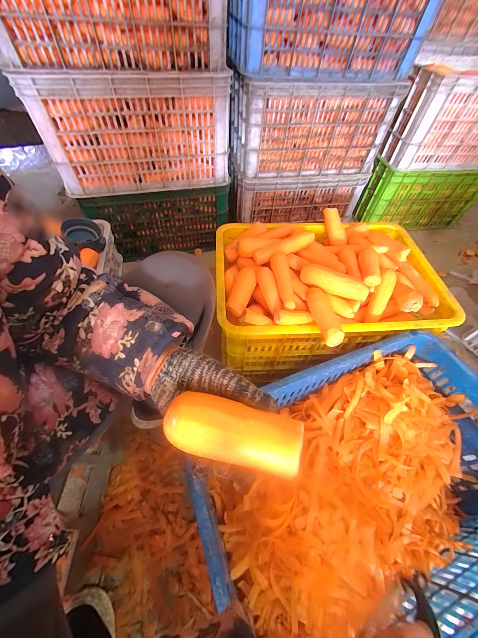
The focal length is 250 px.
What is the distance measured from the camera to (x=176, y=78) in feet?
1.866

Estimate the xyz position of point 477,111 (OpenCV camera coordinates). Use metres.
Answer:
(0.712, -0.620, 0.738)

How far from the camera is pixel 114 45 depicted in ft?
1.721

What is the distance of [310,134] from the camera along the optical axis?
759 mm

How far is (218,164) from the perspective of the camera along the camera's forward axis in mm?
755

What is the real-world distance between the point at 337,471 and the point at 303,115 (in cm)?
90.4

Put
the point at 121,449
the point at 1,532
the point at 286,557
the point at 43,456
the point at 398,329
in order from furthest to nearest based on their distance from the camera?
the point at 121,449 → the point at 398,329 → the point at 286,557 → the point at 43,456 → the point at 1,532

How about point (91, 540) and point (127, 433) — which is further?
point (127, 433)

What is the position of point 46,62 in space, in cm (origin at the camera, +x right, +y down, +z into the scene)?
(-40.2, -53.5, 51.7)

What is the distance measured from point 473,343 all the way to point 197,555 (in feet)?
2.993

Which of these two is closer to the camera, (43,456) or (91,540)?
(43,456)

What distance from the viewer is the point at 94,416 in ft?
1.118

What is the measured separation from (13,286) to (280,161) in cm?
83.7

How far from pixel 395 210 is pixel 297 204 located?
43.7 centimetres

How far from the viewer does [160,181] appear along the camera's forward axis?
0.764 metres

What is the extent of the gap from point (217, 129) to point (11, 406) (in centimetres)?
78.7

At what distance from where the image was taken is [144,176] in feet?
2.437

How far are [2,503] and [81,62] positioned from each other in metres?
0.790

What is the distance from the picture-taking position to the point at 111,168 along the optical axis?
0.699m

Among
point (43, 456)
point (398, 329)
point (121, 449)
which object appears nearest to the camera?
point (43, 456)

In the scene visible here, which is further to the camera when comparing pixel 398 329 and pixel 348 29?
pixel 348 29

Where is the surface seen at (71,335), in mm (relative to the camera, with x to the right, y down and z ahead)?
(-196, 19, 289)

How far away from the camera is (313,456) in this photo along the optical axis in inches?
17.77
